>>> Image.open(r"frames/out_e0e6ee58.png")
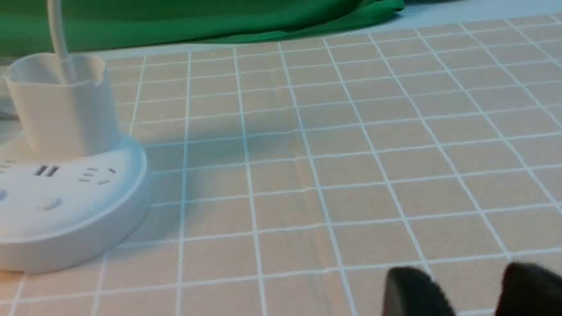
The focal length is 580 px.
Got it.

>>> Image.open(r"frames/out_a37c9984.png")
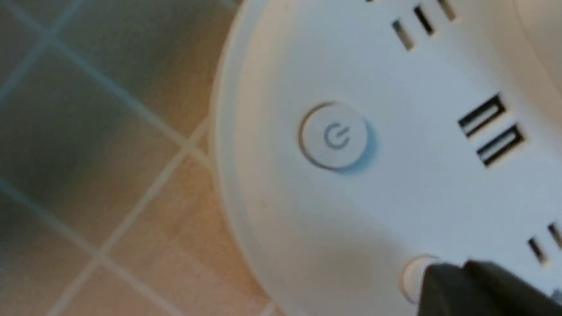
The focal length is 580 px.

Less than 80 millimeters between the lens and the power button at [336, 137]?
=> no
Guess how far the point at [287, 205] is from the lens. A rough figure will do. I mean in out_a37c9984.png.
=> It's about 135 millimeters away.
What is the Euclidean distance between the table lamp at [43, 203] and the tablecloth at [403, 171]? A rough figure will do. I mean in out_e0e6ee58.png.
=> ~244 millimeters
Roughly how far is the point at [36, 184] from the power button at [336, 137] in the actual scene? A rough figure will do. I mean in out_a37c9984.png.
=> Straight line: 81 millimeters.
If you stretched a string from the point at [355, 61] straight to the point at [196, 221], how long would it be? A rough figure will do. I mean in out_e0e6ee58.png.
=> Close to 260 millimeters.
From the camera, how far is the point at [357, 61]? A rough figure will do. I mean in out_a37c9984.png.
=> Somewhere near 135 millimeters.
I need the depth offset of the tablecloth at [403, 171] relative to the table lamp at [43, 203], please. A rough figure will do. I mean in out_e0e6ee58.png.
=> by 67 millimeters
